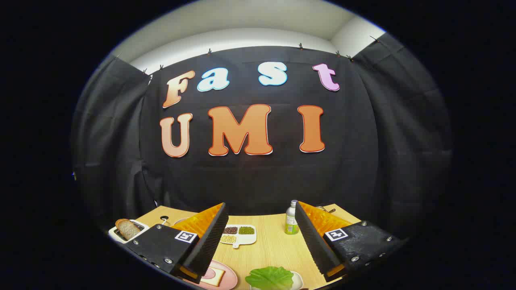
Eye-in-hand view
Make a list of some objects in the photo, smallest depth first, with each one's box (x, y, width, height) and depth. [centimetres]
- white divided plate: [220, 224, 37, 25], 39.2 cm
- green bottle: [285, 200, 14, 34], 41.2 cm
- purple letter: [312, 64, 27, 27], 65.4 cm
- blue letter: [258, 62, 29, 24], 67.1 cm
- blue letter: [197, 68, 32, 24], 68.8 cm
- orange letter: [298, 105, 27, 48], 68.9 cm
- orange letter: [208, 104, 65, 52], 69.0 cm
- orange letter: [163, 70, 32, 38], 70.4 cm
- orange letter: [160, 113, 33, 44], 70.7 cm

